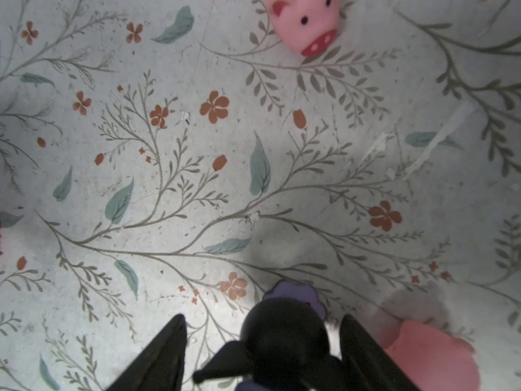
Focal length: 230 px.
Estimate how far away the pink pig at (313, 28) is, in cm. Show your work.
Real size ≈ 2.8 cm
Opposite edges: (274, 28), (337, 28)
Size in the image = 337 - 274 = 63 px
Depth = focal length * real size / size in the image = 230 * 2.8 / 63 = 10.2 cm
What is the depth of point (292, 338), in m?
0.084
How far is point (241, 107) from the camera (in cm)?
12.5
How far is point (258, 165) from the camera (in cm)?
12.4
